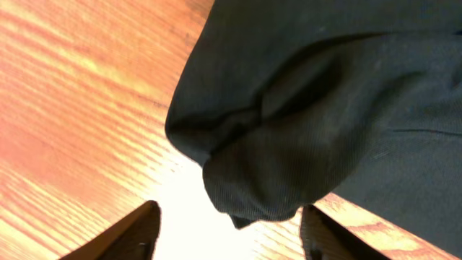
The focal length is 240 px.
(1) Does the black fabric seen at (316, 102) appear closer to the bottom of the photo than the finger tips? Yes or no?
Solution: no
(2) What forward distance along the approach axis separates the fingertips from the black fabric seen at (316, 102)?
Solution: 4.4 centimetres
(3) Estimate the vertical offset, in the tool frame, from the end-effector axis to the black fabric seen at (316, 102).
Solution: 3.2 centimetres up
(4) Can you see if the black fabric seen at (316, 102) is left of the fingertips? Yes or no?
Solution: no
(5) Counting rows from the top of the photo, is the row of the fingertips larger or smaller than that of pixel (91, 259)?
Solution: smaller
